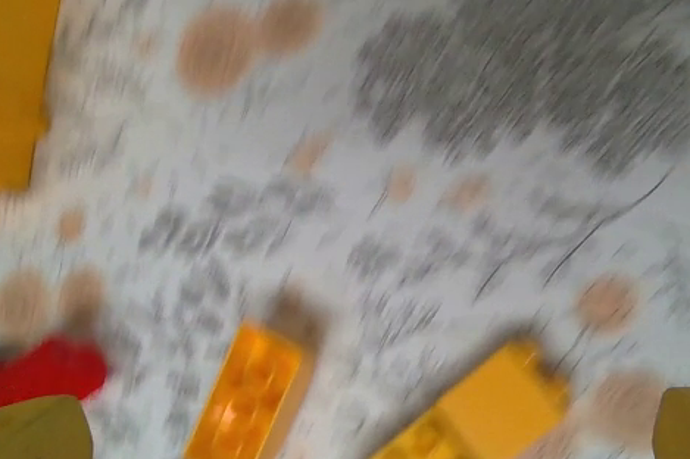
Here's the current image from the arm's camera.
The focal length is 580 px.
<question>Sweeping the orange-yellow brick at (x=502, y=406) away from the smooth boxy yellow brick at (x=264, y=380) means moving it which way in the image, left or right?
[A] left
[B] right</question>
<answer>[B] right</answer>
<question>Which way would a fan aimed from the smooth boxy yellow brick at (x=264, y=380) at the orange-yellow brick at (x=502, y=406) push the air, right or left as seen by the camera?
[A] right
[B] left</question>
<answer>[A] right</answer>
